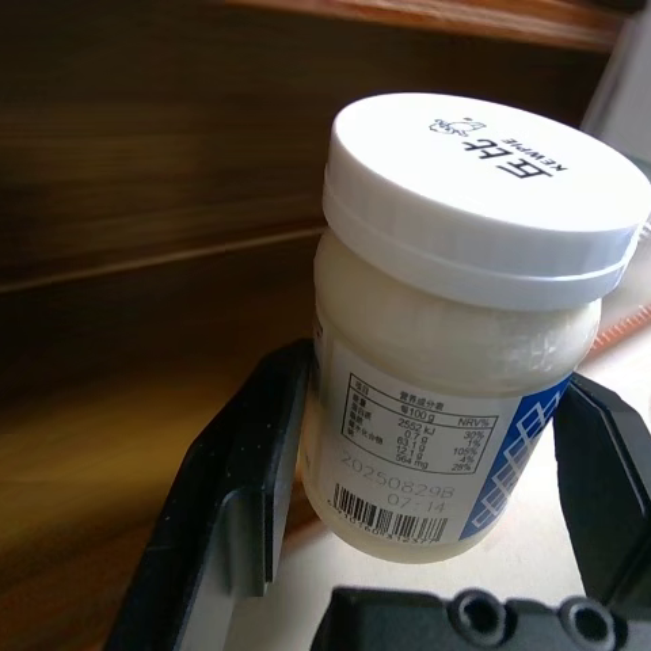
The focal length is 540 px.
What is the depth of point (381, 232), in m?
0.070
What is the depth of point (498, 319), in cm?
7.4
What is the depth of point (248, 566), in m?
0.076
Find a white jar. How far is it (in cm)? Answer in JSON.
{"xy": [484, 220], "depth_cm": 6.4}
